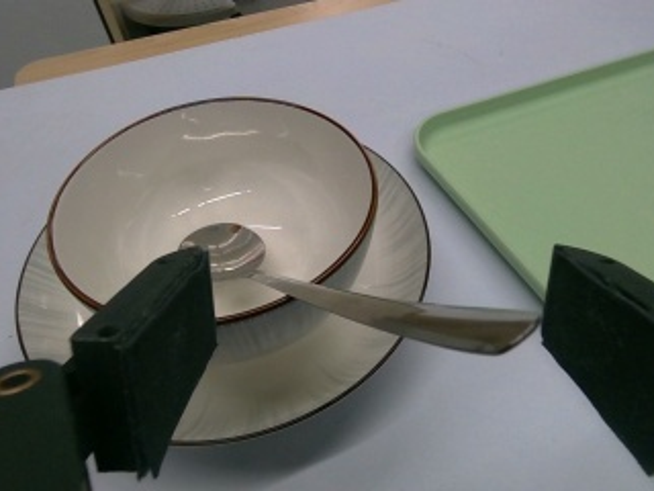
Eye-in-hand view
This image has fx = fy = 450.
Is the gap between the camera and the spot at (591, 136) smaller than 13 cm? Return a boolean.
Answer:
False
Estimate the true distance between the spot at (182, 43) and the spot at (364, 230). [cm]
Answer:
~38.7 cm.
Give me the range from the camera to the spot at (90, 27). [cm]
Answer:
~119.1 cm.
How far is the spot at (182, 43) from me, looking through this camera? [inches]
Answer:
~17.3 in.
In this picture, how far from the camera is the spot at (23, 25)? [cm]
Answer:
~112.7 cm.
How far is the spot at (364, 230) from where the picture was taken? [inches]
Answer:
~5.7 in.
